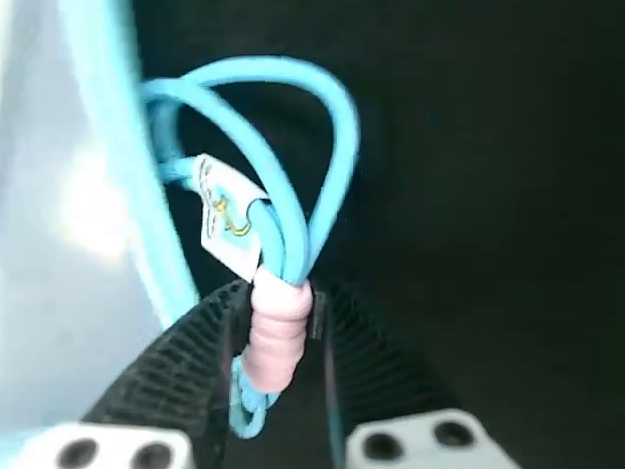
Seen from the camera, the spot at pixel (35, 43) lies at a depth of 14.2 cm.
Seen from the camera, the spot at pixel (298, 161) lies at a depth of 15.2 cm.
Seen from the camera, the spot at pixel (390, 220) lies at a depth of 15.6 cm.
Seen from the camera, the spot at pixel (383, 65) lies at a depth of 14.6 cm.
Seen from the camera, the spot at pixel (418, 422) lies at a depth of 8.2 cm.
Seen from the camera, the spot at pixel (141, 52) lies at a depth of 14.4 cm.
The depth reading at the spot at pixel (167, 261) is 13.6 cm.
